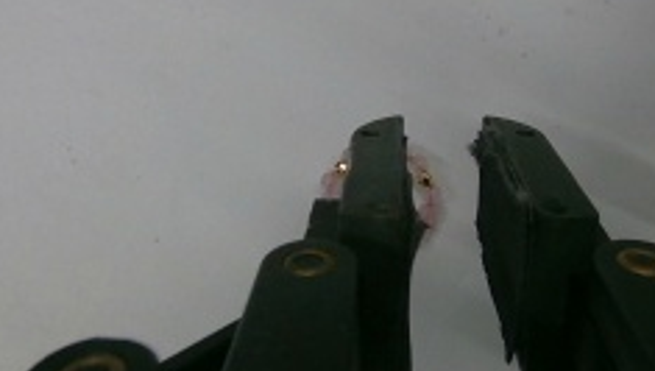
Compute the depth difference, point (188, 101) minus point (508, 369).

~0.9 inches

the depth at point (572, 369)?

~2.9 inches

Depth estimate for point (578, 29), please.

~5.3 inches

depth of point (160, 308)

~5.6 inches

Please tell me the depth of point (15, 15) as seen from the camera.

~6.4 inches

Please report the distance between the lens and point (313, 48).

~5.7 inches

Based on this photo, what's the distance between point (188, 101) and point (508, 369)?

~3.7 inches

